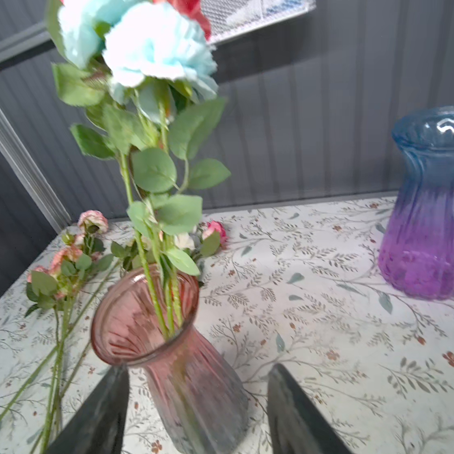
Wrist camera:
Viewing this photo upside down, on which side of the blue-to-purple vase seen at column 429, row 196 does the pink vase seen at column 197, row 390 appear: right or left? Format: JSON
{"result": "right"}

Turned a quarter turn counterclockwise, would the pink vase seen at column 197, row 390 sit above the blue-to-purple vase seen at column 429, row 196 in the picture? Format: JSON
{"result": "no"}

